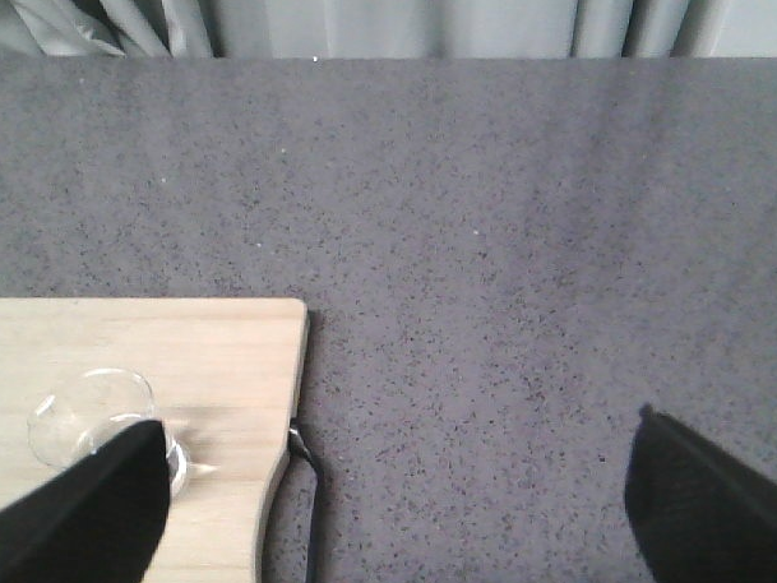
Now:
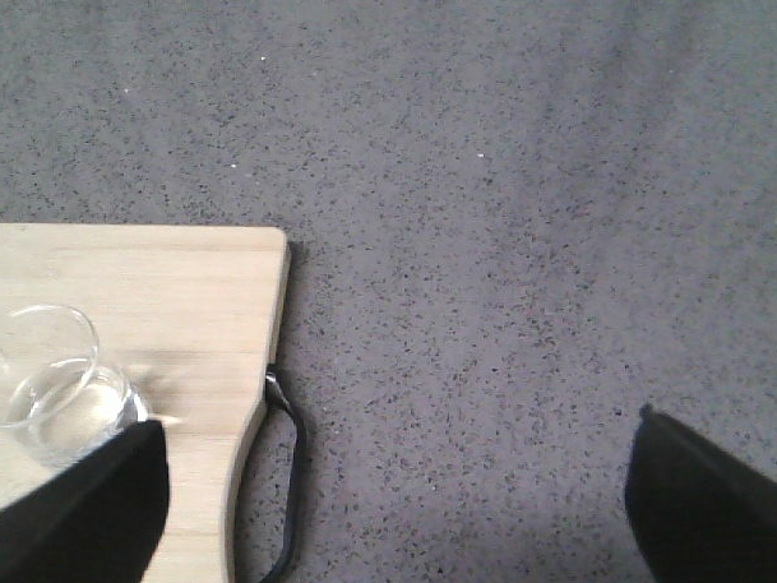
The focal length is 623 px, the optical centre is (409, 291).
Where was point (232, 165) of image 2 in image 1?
[257, 244]
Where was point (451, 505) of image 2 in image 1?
[454, 543]
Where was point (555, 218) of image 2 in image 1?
[543, 287]
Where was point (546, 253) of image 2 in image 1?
[535, 317]
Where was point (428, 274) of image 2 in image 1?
[431, 338]
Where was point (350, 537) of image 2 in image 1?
[364, 571]
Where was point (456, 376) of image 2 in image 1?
[457, 428]
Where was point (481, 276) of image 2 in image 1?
[478, 338]
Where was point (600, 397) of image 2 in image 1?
[585, 445]
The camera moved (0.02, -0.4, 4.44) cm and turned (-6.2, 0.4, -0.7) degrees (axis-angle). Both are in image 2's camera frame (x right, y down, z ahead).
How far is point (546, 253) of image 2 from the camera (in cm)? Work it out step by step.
Match in image 1: (535, 317)
Lens distortion: small
Without the rotation = (535, 317) rotated by (6.2, -0.4, 0.7) degrees = (531, 251)
Parallax in x = 531 - 546 = -15 px
Pixels from centre = 531 - 409 = 122 px
Depth = (focal length * move right - pixels from centre * move ahead) / parallax = (623 * 0.02 - 122 * 4.44) / (-15) = (12.46 - 541.68) / (-15) = -529.22 / (-15) = 35.3 cm
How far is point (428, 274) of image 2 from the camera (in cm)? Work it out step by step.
Match in image 1: (431, 338)
Lens distortion: small
Without the rotation = (431, 338) rotated by (6.2, -0.4, 0.7) degrees = (426, 271)
Parallax in y = 271 - 274 = -3 px, too small to triangulate
Depth: about 33.9 cm
